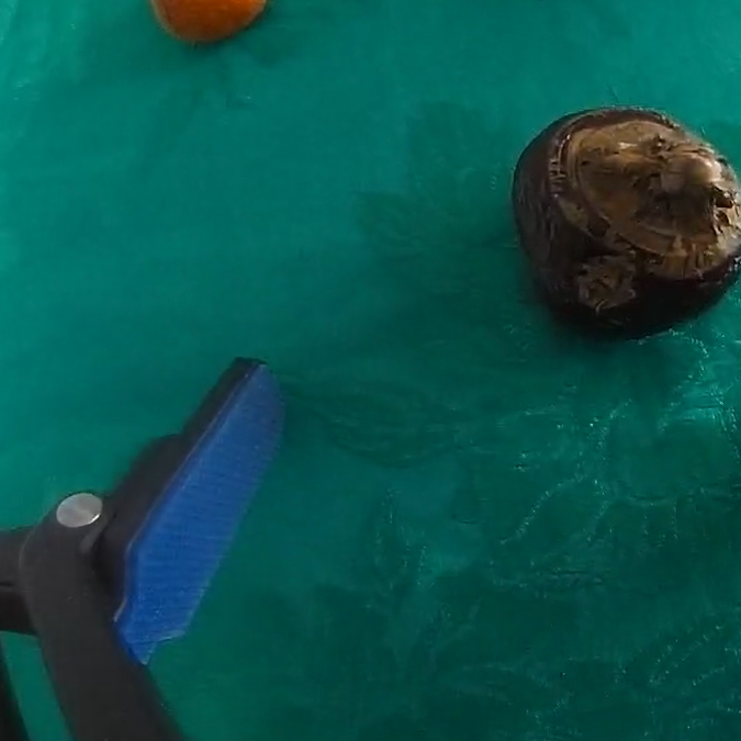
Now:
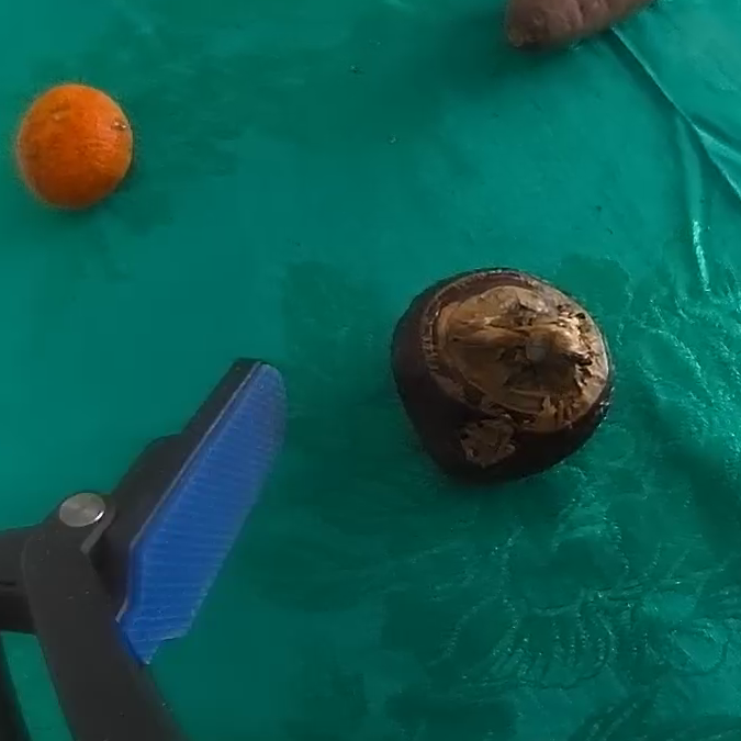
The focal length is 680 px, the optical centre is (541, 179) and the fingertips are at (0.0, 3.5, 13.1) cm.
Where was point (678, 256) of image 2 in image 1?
out of view
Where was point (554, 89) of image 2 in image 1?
out of view
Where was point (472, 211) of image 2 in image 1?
[619, 67]
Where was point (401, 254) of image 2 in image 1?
[541, 101]
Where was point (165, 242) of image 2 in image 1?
[294, 75]
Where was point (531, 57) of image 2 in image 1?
out of view
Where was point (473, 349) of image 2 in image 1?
[604, 174]
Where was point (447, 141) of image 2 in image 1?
[598, 1]
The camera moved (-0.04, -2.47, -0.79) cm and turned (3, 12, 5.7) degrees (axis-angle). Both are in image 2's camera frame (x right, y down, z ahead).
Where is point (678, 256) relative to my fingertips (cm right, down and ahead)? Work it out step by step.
In image 1: out of view, so can't triangulate
Depth by eye ≈ 16.0 cm
Right of the camera = (x - centre x) × depth / focal length = (678 - 541) × 16.0 / 680 = 3.2 cm
Down from the camera = (y - centre y) × depth / focal length = (256 - 179) × 16.0 / 680 = 1.8 cm
Offset = (right, down, depth) - fingertips = (3.2, 1.8, 16.0) - (0.0, 3.5, 13.1) = (3.2, -1.7, 2.9) cm
If I closed now, would that point be between the fingertips? no
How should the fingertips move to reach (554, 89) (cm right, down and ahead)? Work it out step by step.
In image 1: out of view, so can't triangulate
Depth by eye ≈ 18.5 cm
Right of the camera = (x - centre x) × depth / focal length = (554 - 541) × 18.5 / 680 = 0.4 cm
Down from the camera = (y - centre y) × depth / focal length = (89 - 179) × 18.5 / 680 = -2.4 cm
Offset = (right, down, depth) - fingertips = (0.4, -2.4, 18.5) - (0.0, 3.5, 13.1) = (0.4, -5.9, 5.4) cm
If I closed now, would that point be between the fingertips? no
